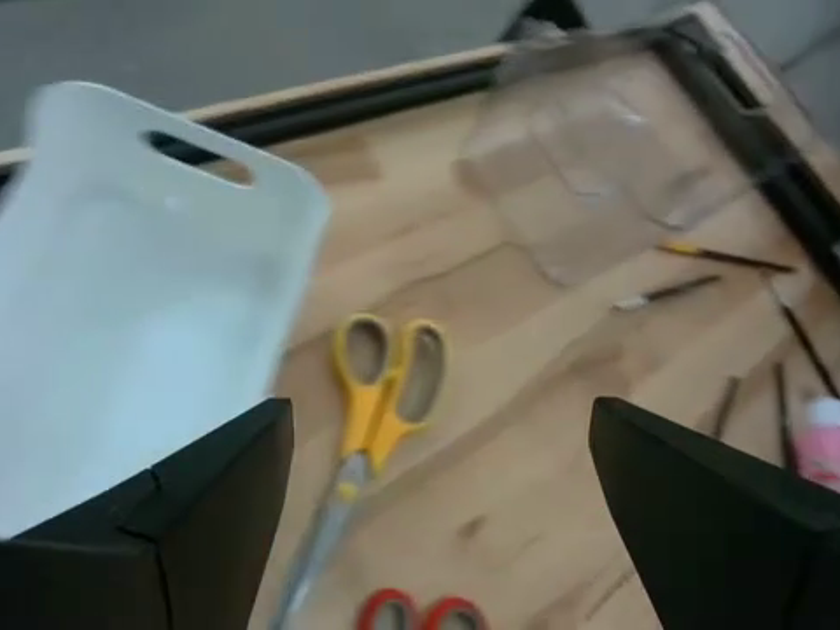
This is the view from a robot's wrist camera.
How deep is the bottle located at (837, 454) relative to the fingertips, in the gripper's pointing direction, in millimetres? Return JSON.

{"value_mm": 258}

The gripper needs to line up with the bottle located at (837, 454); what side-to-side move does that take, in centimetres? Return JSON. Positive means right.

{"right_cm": 31.5}

